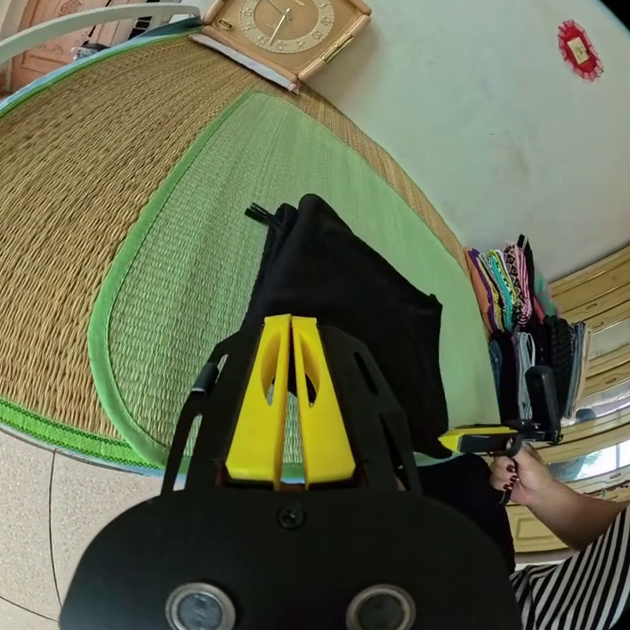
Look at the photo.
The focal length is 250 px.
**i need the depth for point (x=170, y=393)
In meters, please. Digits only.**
0.155

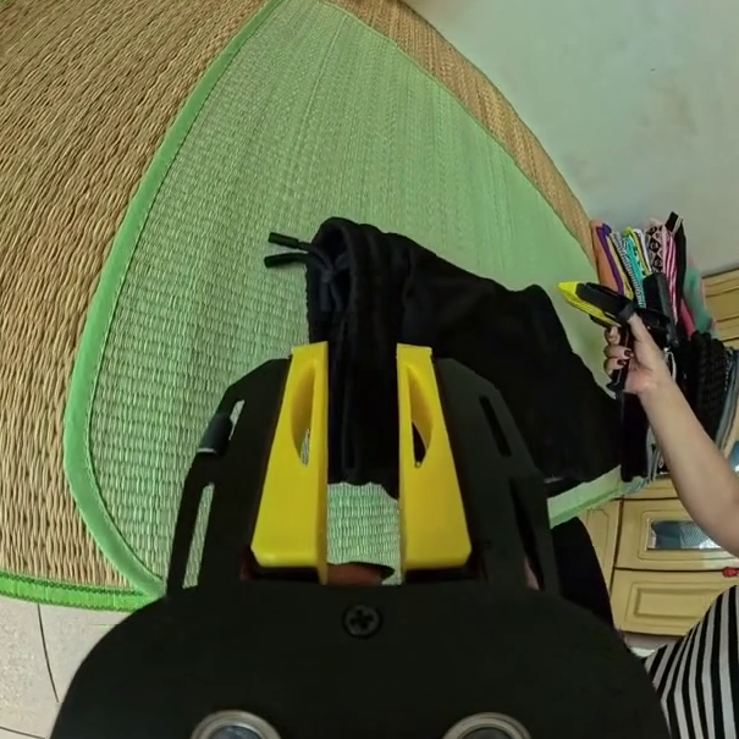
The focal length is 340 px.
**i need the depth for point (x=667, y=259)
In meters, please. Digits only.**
0.839

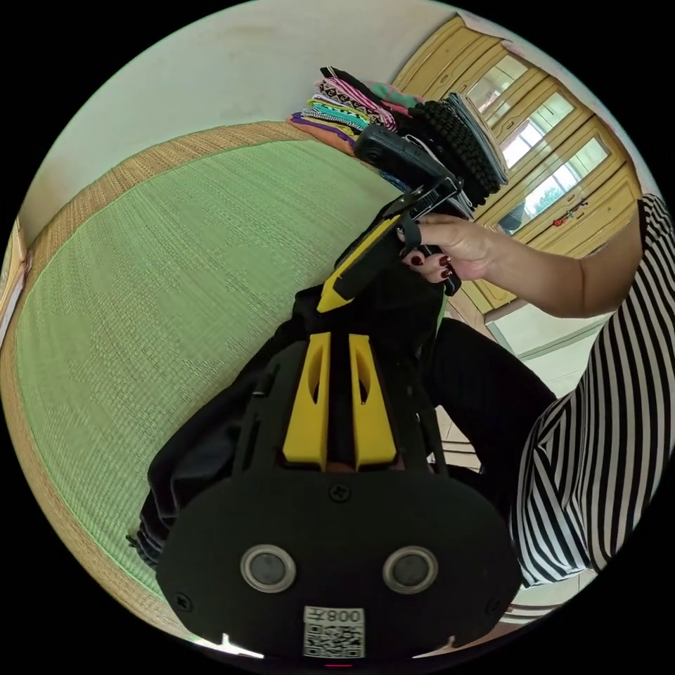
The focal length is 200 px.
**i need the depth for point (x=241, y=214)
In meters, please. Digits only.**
0.285

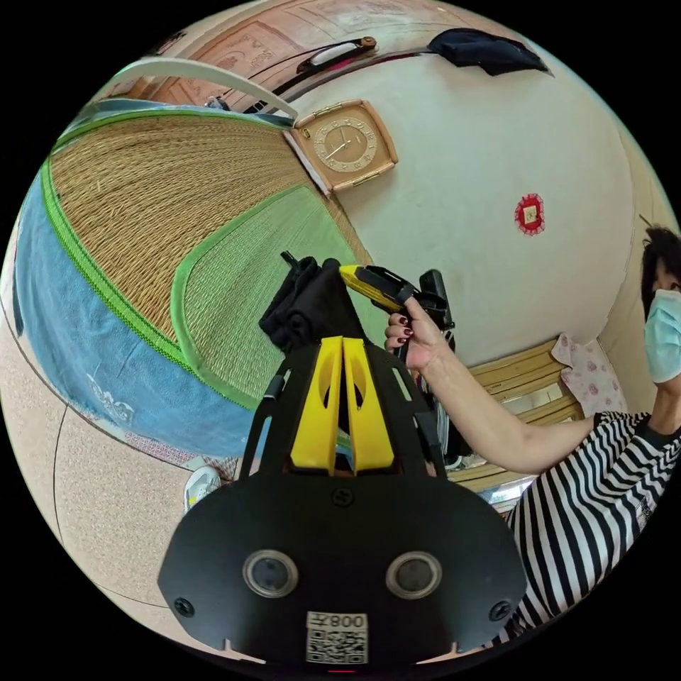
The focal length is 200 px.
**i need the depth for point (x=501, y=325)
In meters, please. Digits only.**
1.377

